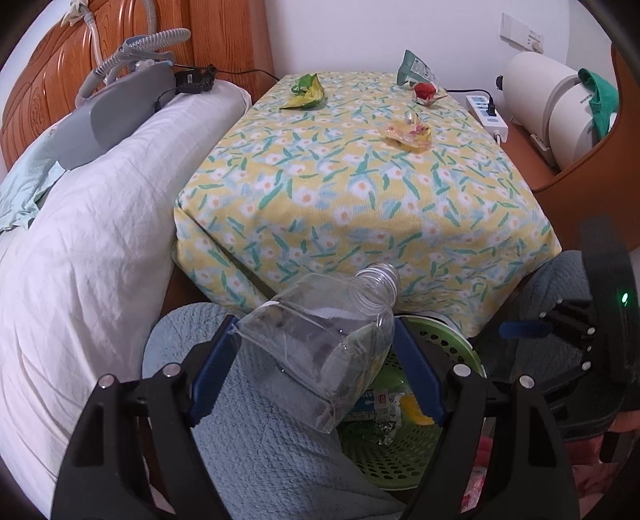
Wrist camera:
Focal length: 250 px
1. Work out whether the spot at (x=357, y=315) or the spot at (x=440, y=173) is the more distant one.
The spot at (x=440, y=173) is the more distant one.
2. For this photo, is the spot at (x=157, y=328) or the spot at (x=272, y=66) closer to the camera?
The closer one is the spot at (x=157, y=328).
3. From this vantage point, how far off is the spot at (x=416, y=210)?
Its depth is about 19.5cm.
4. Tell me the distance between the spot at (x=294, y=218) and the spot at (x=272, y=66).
54.5cm
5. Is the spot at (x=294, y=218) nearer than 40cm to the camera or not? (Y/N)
Y
